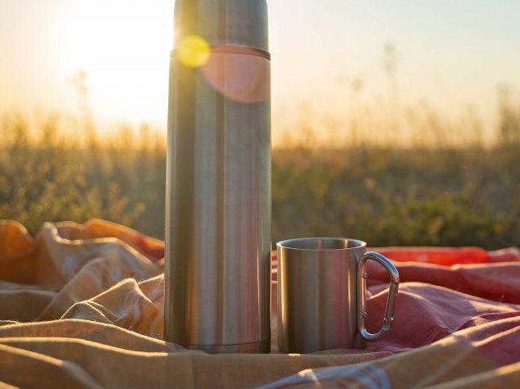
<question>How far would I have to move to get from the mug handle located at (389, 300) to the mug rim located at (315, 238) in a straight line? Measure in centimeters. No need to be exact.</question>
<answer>approximately 8 centimeters</answer>
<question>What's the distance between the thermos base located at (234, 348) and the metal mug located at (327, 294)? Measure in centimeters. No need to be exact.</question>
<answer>approximately 8 centimeters</answer>
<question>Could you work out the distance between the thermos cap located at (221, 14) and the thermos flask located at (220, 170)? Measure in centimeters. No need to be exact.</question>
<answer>approximately 12 centimeters</answer>
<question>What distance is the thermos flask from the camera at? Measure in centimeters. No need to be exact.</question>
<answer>approximately 66 centimeters</answer>
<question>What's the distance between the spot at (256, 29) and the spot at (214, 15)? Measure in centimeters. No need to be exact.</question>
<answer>approximately 3 centimeters</answer>
